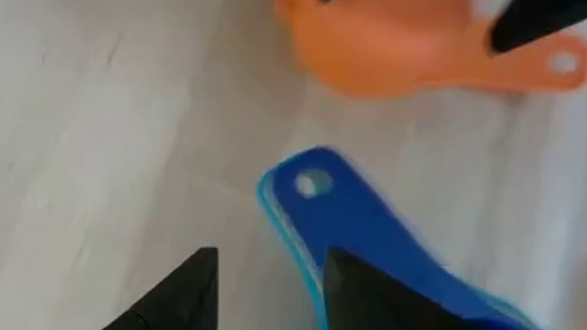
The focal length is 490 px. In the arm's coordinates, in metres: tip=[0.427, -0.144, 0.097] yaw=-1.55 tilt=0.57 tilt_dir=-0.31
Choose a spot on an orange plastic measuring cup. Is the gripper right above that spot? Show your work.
Orange plastic measuring cup: pixel (390, 40)
Spot straight below the gripper: (202, 270)
Gap right in the image ~ 0.066 m
Gap up in the image ~ 0.085 m
Image right, in the arm's axes = (cos(yaw), sin(yaw)) = (cos(-1.55), sin(-1.55)) = (0.021, -1.000)
Image up, in the arm's axes = (-sin(yaw), cos(yaw)) = (1.000, 0.021)
Move = gap right * image right + gap up * image up = 0.066 * (0.021, -1.000) + 0.085 * (1.000, 0.021) = (0.086, -0.064) m
Target = tip + move = (0.427, -0.144) + (0.086, -0.064) = (0.513, -0.208) m
Length of the move = sqrt(0.086**2 + (-0.064)**2) = 0.107 m
Lined up (within 0.02 m)? 0.107 >= 0.02, so no
